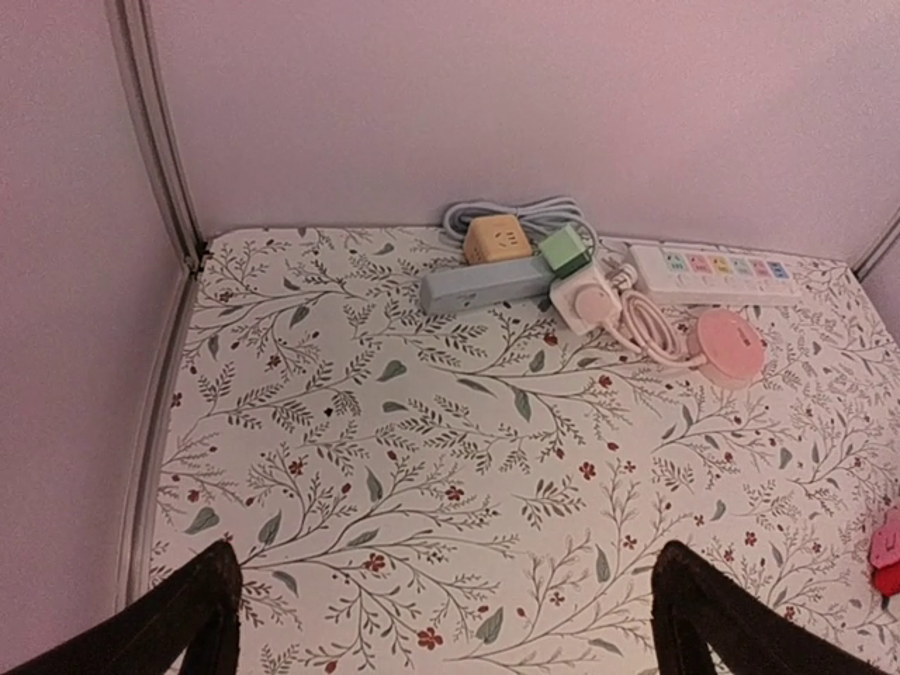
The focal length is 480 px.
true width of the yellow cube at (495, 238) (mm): 67
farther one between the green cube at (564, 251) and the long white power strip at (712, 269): long white power strip
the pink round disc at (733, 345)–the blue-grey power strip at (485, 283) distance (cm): 31
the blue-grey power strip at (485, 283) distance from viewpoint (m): 0.49
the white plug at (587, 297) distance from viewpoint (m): 0.45
